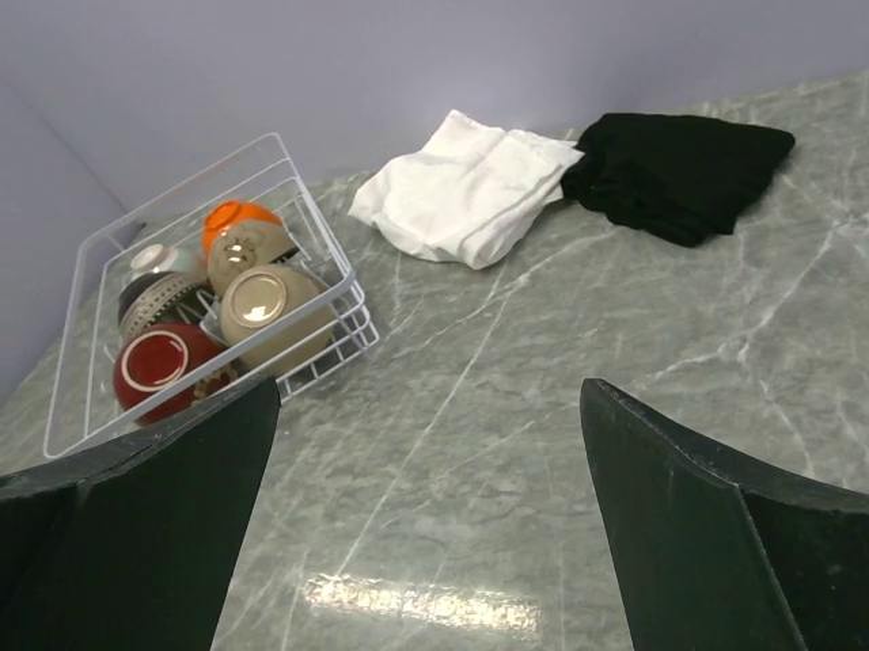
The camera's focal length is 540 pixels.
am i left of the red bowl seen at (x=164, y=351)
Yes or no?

No.

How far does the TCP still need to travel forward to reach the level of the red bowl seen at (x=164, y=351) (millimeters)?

215 millimeters in the pointing direction.

